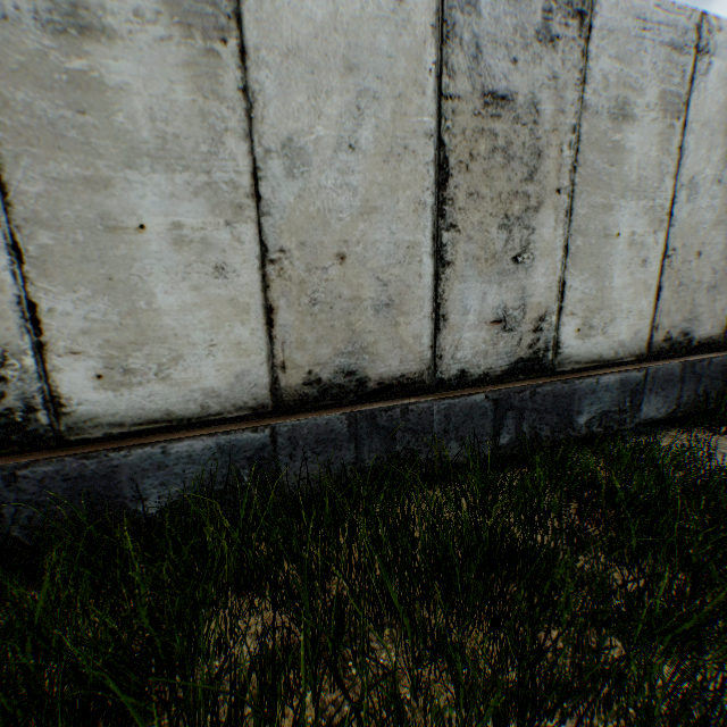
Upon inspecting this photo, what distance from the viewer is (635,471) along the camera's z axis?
2.78 metres

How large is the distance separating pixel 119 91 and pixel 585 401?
4.13m

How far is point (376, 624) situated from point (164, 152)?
2.70m

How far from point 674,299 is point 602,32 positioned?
96.1 inches

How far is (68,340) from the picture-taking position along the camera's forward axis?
202 centimetres

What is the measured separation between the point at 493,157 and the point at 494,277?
857mm

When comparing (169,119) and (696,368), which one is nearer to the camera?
(169,119)

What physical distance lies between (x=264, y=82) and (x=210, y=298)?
126cm

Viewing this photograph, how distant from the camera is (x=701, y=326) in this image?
3.88 m

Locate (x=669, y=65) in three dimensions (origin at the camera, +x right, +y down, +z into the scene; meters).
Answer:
(2.52, -2.46, 2.99)

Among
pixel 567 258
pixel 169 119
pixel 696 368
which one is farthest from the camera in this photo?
pixel 696 368

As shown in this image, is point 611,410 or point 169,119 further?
point 611,410

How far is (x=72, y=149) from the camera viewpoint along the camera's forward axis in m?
1.85

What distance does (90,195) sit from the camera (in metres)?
1.91

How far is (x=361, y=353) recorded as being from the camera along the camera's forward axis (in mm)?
2629

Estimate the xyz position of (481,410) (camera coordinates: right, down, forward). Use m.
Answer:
(0.99, 0.40, 3.07)

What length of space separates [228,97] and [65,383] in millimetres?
1851

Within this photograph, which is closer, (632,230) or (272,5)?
(272,5)

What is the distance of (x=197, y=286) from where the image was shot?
2.18 meters

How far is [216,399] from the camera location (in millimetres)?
2354

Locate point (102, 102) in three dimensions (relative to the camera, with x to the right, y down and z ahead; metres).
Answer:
(-1.33, -1.33, 1.85)

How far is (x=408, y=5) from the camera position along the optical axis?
7.32 feet

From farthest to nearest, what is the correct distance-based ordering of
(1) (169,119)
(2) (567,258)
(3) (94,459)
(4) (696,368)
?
(4) (696,368) → (2) (567,258) → (3) (94,459) → (1) (169,119)
